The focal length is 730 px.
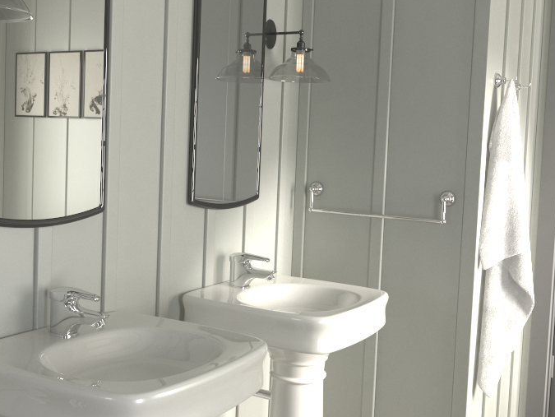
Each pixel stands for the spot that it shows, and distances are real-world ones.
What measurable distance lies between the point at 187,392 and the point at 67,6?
1.02 metres

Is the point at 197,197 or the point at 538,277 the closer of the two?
the point at 197,197

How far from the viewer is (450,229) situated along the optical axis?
2.69 m

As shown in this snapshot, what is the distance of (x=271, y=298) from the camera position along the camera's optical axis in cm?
258

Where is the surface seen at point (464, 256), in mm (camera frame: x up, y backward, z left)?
(-175, -2665, -688)

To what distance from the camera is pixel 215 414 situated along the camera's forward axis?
1602 millimetres

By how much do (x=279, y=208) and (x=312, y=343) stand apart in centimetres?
86

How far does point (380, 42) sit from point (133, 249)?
1.29 metres

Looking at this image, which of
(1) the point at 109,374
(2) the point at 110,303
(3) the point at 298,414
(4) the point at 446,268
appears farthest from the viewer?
(4) the point at 446,268

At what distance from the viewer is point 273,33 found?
107 inches

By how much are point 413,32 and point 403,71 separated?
151mm

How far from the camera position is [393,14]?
2.75m

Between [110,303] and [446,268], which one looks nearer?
[110,303]

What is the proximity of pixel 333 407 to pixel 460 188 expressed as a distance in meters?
1.04

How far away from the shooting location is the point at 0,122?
67.0 inches

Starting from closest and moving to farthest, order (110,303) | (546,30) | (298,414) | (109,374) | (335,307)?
(109,374) < (110,303) < (298,414) < (335,307) < (546,30)

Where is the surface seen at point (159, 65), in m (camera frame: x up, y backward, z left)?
(0.43, -2.20, 0.36)

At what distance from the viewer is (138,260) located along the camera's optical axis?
219 centimetres

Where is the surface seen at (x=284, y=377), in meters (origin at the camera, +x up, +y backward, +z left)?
(-0.55, -2.38, -0.02)

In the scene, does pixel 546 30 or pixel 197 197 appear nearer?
pixel 197 197

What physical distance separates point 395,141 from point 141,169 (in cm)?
107

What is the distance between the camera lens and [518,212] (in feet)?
8.79

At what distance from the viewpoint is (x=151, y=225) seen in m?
2.23
